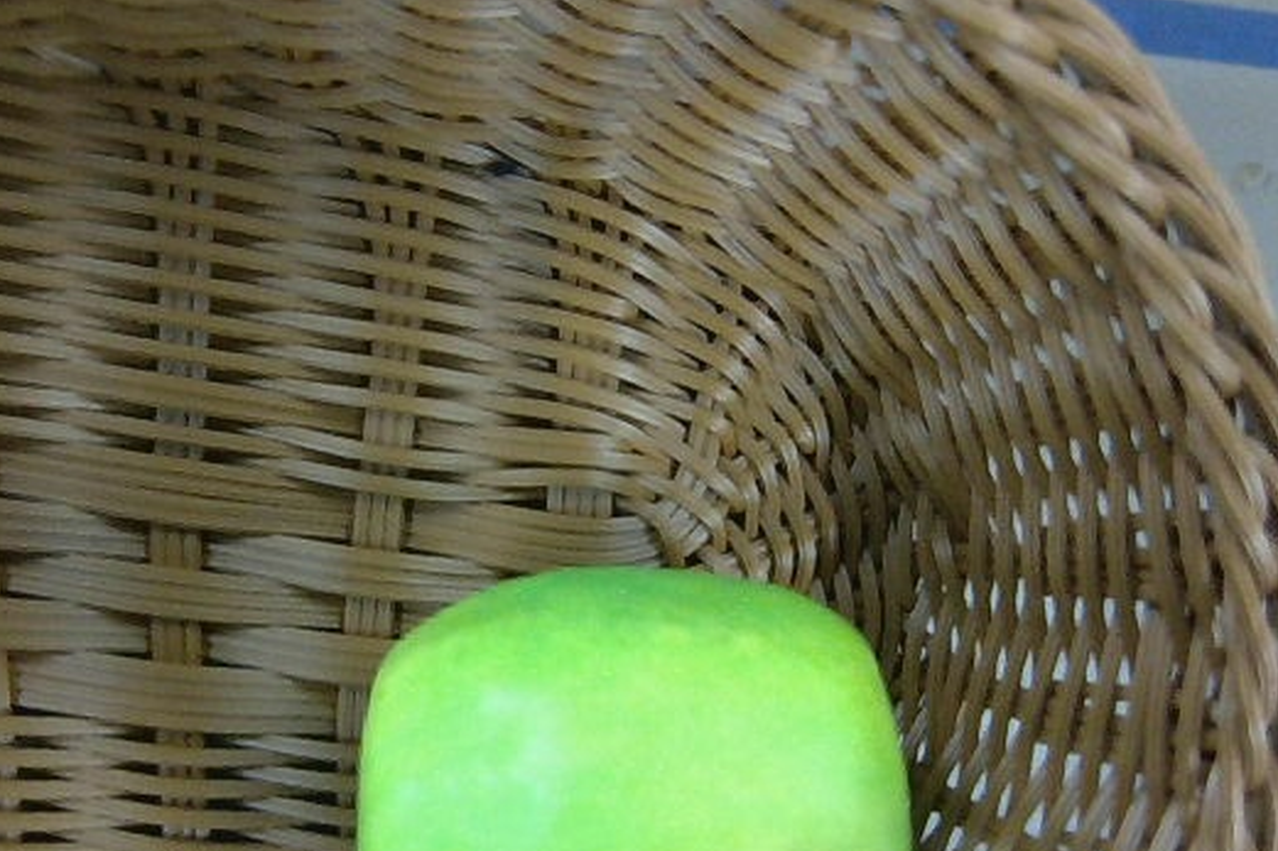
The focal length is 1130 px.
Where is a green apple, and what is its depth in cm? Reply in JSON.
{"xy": [639, 839], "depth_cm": 13.1}
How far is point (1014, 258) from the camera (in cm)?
15.9
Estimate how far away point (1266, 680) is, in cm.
15.1
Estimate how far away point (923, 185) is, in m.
0.162
